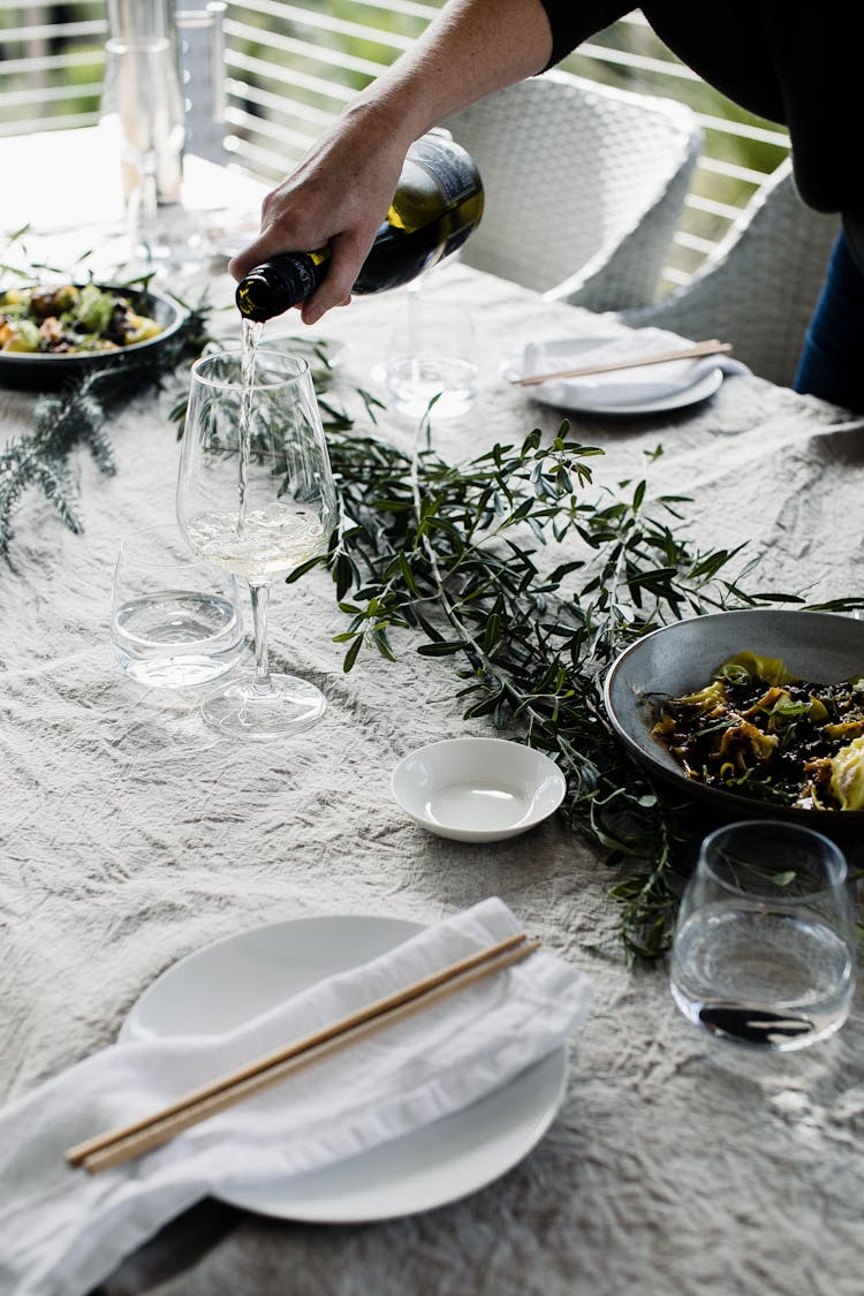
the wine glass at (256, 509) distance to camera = 1033 millimeters.
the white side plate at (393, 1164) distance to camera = 804 millimeters.
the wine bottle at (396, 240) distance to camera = 1274 millimeters.
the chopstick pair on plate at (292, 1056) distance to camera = 827 millimeters.
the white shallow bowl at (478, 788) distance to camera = 1023 millimeters.
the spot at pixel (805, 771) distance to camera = 980 millimeters.
